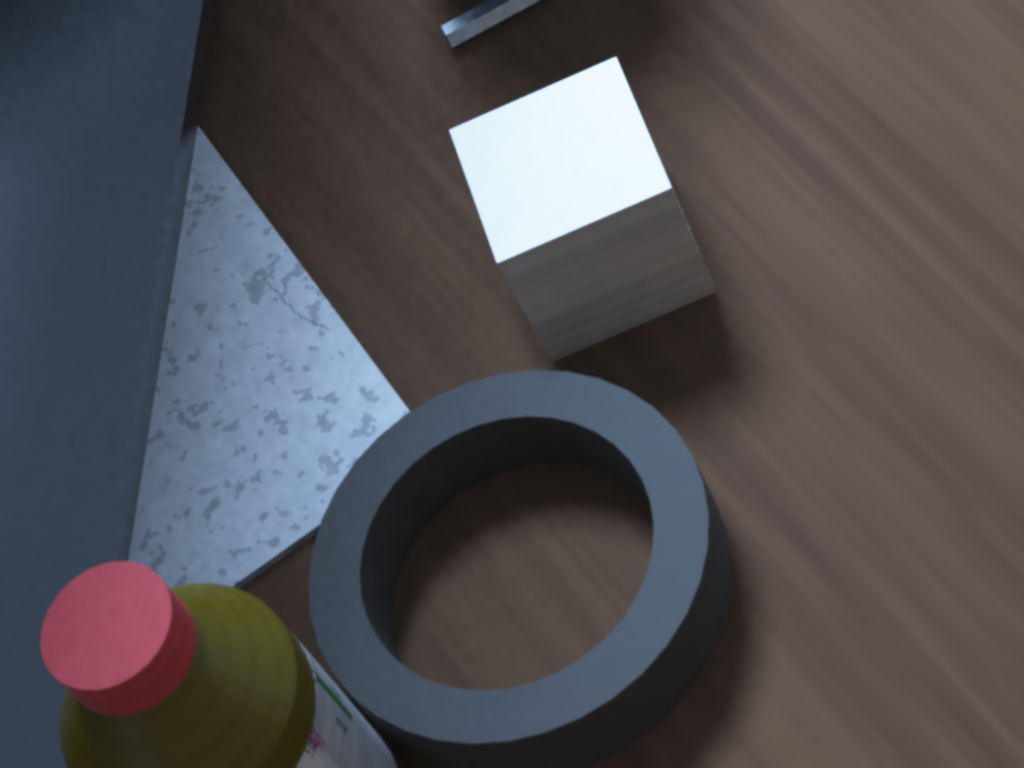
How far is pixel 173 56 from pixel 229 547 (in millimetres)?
171

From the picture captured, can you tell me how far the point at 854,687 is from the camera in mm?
610

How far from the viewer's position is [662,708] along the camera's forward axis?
617 millimetres

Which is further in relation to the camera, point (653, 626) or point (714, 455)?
point (714, 455)

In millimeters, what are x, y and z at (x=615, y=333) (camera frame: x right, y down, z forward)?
(28, -13, 684)

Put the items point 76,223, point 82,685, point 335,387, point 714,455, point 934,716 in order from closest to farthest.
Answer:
point 82,685 → point 934,716 → point 714,455 → point 335,387 → point 76,223

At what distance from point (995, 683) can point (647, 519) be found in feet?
0.331

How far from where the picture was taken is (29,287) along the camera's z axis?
2.436 feet

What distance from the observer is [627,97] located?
0.663 meters

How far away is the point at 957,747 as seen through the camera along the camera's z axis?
59.4cm

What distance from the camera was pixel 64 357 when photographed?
0.724m

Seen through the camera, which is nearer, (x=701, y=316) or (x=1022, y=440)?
(x=1022, y=440)

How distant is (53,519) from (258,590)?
2.47 inches

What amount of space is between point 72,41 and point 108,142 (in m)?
0.046

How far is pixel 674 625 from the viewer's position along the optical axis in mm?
606

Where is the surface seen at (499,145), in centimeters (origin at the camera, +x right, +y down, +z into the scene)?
(-0.3, -6.2, 66.8)

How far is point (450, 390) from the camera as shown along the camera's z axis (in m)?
0.662
